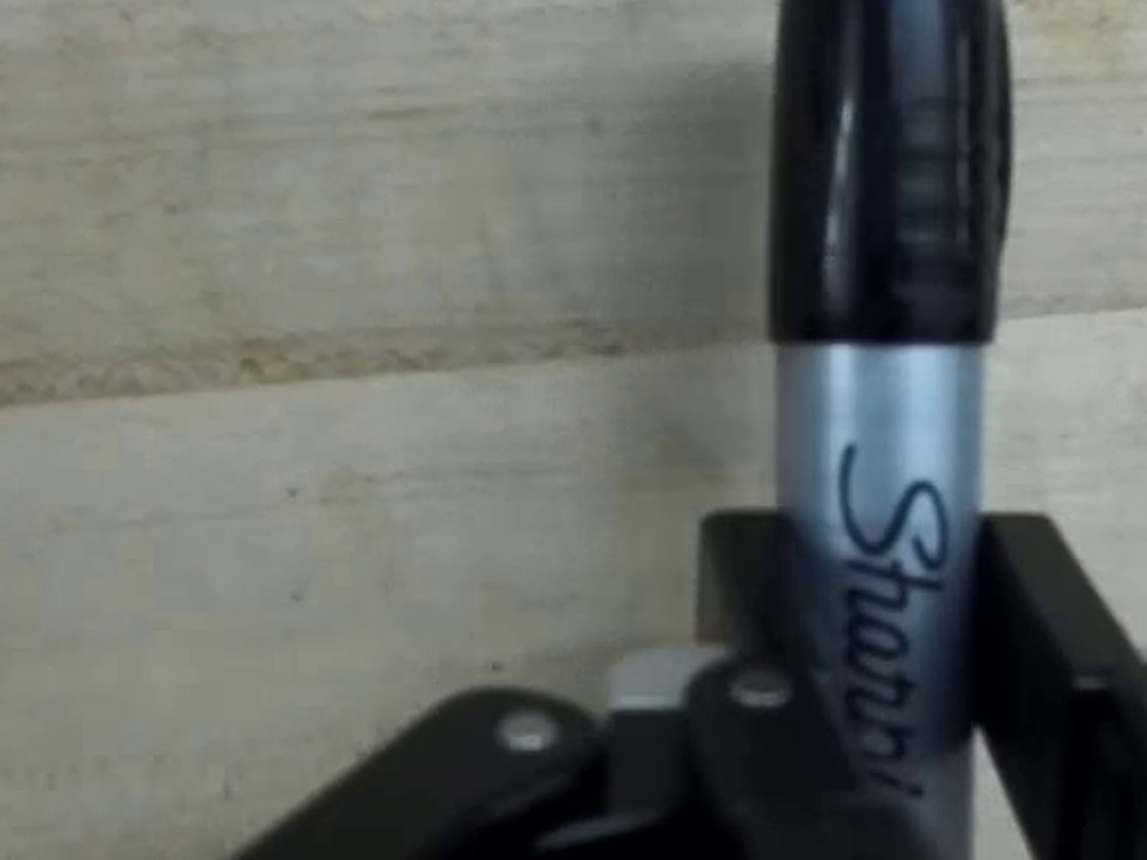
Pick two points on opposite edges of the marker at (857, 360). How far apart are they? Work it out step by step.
True size ≈ 2.0 cm
Edges: (778, 359), (981, 364)
Apparent size = sqrt((981 - 778)^2 + (364 - 359)^2) = 203 px
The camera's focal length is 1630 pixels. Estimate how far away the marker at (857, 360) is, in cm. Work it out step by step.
Depth = focal length * true size / apparent size = 1630 * 2.0 / 203 = 16.1 cm
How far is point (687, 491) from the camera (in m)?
0.212
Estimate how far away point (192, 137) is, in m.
0.196
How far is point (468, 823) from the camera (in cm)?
10.8
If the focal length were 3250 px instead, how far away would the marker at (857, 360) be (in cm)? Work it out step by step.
Depth = focal length * true size / apparent size = 3250 * 2.0 / 203 = 32.0 cm
